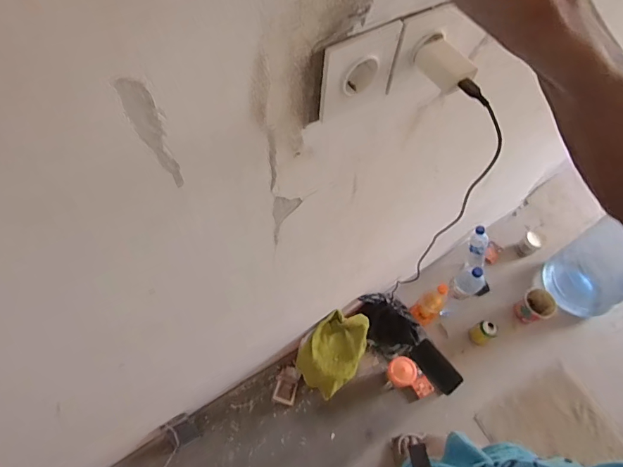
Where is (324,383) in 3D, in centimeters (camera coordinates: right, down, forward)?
(3.6, 40.2, 106.7)

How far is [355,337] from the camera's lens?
1.098 meters

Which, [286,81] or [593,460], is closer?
[286,81]

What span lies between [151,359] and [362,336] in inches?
23.65

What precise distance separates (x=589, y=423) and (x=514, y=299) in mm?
429

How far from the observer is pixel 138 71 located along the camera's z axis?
272 millimetres

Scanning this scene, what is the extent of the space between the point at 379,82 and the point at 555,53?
0.213 m

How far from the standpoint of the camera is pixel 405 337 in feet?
4.002

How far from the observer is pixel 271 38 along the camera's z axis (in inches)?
12.21

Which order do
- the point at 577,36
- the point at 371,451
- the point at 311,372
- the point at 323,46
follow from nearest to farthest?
the point at 577,36 < the point at 323,46 < the point at 311,372 < the point at 371,451

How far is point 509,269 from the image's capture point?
1.463 metres

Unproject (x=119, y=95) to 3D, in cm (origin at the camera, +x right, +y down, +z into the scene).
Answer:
(-13.3, -9.5, 27.5)

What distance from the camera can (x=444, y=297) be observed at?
1.269 meters

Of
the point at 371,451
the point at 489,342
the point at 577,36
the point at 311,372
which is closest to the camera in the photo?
the point at 577,36

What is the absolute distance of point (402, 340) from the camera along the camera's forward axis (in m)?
1.225

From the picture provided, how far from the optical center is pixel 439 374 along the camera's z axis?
120.0cm

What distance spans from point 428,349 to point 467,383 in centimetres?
21.1

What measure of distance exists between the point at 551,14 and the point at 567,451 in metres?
1.423

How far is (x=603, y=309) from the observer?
51.96 inches

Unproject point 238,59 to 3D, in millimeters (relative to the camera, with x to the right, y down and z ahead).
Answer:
(-56, -135, 308)

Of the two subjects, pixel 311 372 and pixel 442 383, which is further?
pixel 442 383

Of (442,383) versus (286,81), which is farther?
(442,383)

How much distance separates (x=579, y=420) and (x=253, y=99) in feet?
4.742
